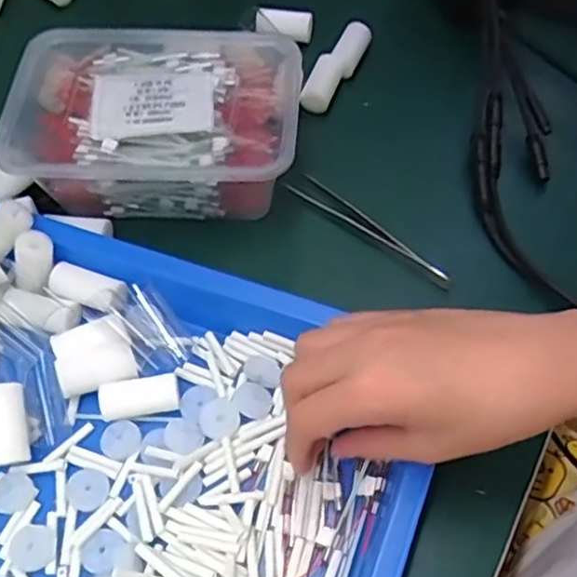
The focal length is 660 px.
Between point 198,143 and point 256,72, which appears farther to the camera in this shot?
point 256,72

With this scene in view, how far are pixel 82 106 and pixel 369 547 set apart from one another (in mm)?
303

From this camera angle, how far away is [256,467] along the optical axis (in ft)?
1.107

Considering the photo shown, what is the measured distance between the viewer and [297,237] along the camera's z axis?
0.447m

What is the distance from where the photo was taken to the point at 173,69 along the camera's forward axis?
0.429m

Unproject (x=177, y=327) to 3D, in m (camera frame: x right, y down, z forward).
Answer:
(-0.064, 0.023, 0.387)

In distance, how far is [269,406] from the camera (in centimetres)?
35.2

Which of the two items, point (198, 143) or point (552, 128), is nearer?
point (198, 143)

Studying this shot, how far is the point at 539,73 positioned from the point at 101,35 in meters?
0.293

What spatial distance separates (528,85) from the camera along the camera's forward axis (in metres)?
0.458

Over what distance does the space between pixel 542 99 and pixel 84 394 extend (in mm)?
352

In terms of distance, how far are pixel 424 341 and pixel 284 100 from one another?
0.225 metres

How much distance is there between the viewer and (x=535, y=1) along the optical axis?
0.495 m

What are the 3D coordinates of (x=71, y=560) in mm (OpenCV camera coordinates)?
(-106, 133, 316)

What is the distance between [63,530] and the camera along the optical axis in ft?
1.072

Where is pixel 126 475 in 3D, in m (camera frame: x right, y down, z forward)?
(-0.084, 0.097, 0.339)

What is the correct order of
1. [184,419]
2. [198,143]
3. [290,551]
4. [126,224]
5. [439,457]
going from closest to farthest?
[439,457], [290,551], [184,419], [198,143], [126,224]

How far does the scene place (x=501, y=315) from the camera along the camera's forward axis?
285mm

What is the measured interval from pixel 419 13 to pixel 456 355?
35.2 cm

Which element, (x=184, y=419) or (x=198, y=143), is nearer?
(x=184, y=419)

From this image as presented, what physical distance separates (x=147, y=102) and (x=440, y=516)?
0.289 meters

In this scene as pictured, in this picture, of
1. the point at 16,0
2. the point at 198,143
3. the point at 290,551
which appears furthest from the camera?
the point at 16,0

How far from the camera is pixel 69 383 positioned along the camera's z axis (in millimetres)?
358
